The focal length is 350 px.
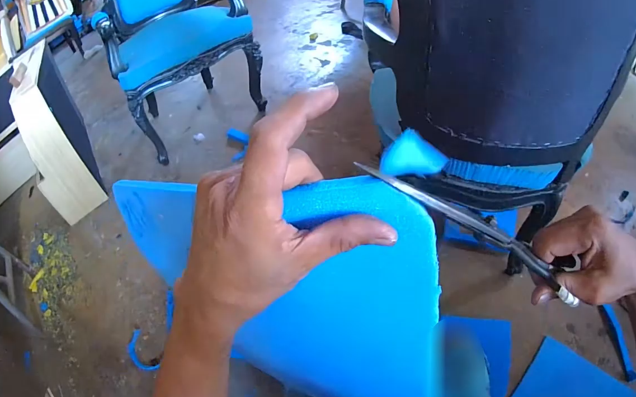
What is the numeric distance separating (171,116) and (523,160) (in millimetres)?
1656

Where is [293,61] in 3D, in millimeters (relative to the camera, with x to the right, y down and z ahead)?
(-158, -826, 1963)

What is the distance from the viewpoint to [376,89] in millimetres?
787

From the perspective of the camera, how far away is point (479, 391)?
21.58 inches

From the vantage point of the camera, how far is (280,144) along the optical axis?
15.3 centimetres

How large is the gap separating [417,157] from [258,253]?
0.355 feet

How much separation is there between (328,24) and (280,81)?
877 millimetres

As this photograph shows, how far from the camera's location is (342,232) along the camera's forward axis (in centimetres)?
18.8

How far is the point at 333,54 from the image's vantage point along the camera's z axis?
6.429ft

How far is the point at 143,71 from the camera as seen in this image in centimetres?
113.5

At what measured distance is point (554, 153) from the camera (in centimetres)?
55.1

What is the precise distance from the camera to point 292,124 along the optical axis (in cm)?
15.4

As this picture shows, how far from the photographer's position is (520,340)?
0.781 metres

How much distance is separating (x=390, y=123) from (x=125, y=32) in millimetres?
1311

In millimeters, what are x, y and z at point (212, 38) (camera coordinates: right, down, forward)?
(-432, -629, 1222)

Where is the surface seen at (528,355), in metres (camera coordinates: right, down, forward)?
(0.567, 0.442, 0.742)
